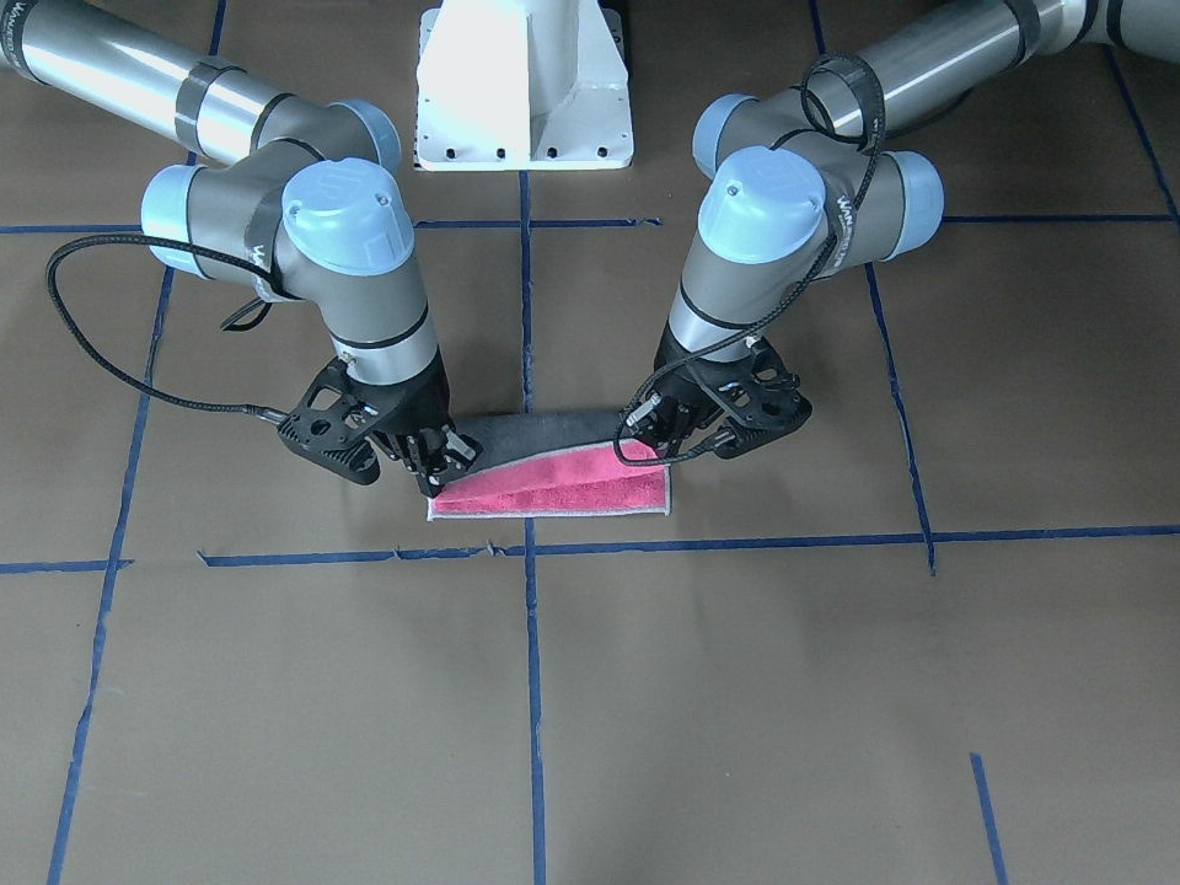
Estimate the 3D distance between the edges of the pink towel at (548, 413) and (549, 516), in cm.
10.6
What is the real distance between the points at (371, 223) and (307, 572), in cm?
40.7
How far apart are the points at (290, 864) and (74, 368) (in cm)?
55.2
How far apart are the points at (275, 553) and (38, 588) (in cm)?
21.9
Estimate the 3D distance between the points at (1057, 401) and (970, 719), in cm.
37.1
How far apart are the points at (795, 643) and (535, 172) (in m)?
0.619
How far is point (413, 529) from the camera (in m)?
0.842
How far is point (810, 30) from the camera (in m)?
1.146
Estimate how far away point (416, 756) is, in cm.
75.5
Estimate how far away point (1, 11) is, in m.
0.680
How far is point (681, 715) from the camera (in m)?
0.778
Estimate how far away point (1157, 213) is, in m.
1.048
